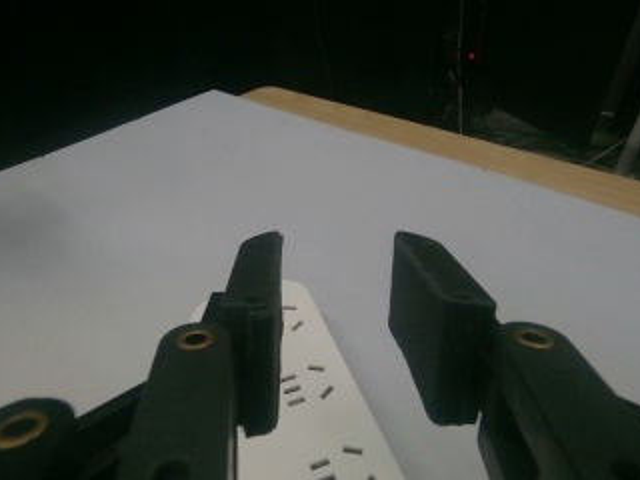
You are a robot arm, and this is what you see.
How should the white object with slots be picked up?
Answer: Grip it gently by its long sides.
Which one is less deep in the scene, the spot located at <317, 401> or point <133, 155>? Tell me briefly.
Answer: The spot located at <317, 401>.
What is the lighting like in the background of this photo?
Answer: Very dark, almost black.
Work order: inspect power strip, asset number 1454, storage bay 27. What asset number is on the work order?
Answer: The asset number is 1454.
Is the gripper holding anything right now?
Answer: No, its jaws are open with nothing between them.
